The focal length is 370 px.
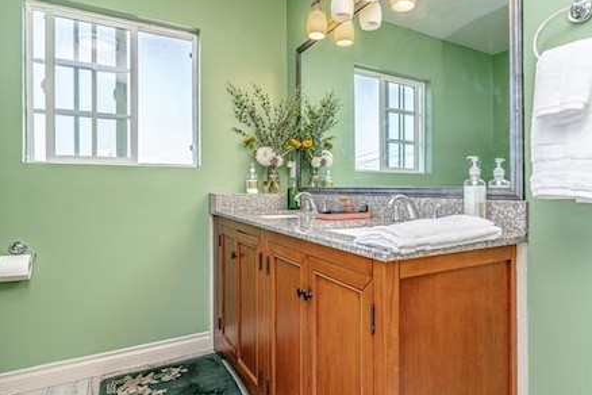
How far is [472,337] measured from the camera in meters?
1.09

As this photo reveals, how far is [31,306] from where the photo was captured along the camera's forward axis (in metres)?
2.13

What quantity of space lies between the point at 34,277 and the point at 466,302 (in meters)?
2.20

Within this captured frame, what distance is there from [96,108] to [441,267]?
2191mm

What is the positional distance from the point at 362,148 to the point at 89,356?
6.49 feet

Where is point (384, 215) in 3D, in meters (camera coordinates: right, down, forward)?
(0.46, 0.09, 1.86)

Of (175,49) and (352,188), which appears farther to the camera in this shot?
(175,49)

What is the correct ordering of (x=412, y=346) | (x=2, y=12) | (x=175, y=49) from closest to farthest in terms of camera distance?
1. (x=412, y=346)
2. (x=2, y=12)
3. (x=175, y=49)

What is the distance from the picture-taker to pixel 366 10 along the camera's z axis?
1976mm

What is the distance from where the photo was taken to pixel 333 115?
235 cm

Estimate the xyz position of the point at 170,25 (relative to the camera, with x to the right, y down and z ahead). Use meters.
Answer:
(-0.80, -1.12, 2.44)

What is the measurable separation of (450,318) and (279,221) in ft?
3.07

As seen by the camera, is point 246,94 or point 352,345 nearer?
point 352,345

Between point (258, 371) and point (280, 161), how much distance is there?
1379mm

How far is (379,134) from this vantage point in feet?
6.43

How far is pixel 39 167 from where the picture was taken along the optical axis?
2.13 meters

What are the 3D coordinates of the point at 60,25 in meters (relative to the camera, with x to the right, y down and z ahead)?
(-1.36, -1.01, 2.24)

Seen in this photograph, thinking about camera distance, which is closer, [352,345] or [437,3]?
[352,345]

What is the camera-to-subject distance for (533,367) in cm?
117

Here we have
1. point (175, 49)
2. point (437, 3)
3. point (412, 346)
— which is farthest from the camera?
point (175, 49)

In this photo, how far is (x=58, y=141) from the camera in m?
2.24

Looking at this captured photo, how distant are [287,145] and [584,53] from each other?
6.23 feet

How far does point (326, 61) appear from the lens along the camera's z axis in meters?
2.37
